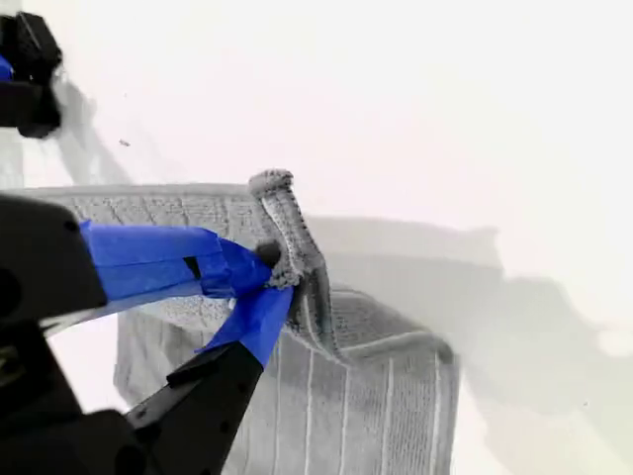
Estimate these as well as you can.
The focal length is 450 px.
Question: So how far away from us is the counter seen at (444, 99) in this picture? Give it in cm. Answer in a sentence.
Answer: Along the camera's viewing axis, the counter seen at (444, 99) is 19.5 centimeters out.

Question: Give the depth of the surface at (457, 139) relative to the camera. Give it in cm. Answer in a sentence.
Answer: From the viewpoint of this photo, the surface at (457, 139) is 19.3 centimeters away.

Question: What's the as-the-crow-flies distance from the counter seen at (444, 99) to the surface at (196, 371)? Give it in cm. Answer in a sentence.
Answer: Taking depth into account, the counter seen at (444, 99) and the surface at (196, 371) are 15.6 centimeters apart.

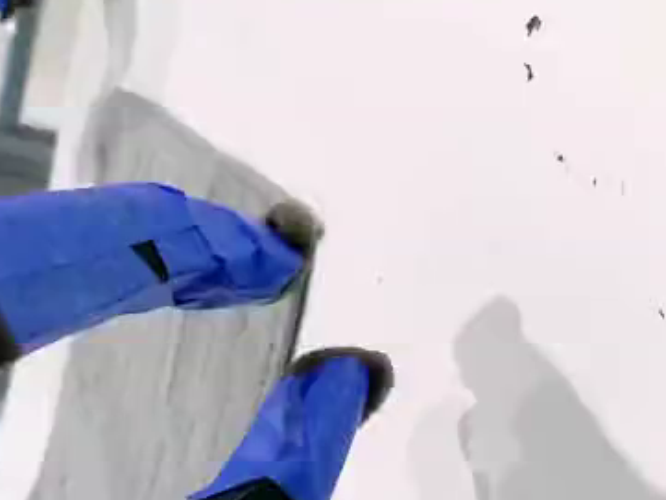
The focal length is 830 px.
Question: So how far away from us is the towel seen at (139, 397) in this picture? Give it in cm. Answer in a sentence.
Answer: Along the camera's viewing axis, the towel seen at (139, 397) is 38.3 centimeters out.

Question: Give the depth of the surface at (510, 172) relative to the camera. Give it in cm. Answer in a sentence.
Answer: From the viewpoint of this photo, the surface at (510, 172) is 15.9 centimeters away.

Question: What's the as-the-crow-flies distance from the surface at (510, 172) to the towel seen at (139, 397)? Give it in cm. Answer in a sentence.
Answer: Taking depth into account, the surface at (510, 172) and the towel seen at (139, 397) are 26.7 centimeters apart.

